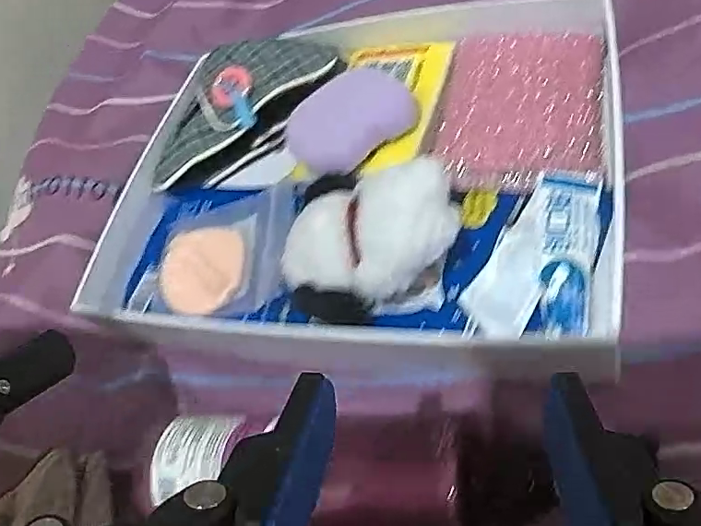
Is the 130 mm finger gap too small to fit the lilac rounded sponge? no
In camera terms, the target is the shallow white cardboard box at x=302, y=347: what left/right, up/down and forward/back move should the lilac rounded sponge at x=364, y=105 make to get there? 17 mm left, 105 mm down, 52 mm back
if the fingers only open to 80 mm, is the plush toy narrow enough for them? yes
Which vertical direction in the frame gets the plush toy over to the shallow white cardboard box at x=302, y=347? down
